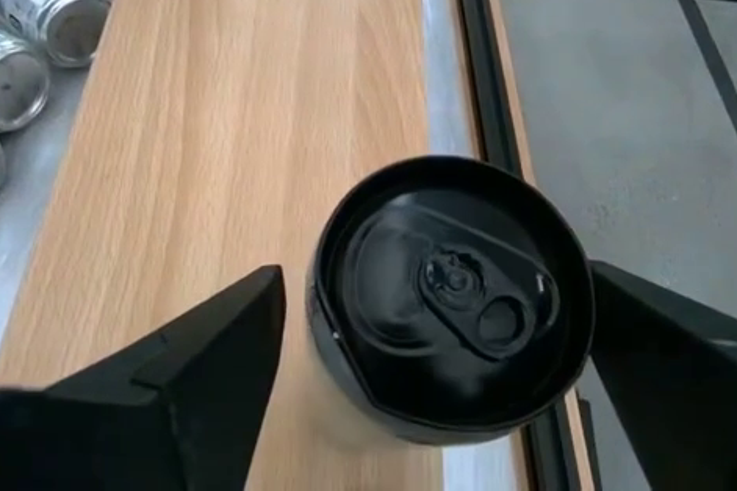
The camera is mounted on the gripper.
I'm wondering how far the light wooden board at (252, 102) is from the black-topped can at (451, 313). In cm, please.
23.4 centimetres
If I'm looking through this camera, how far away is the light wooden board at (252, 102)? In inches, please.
11.5 inches
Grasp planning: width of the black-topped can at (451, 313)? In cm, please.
5.4 centimetres
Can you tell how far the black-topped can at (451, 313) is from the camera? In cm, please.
9.1 centimetres
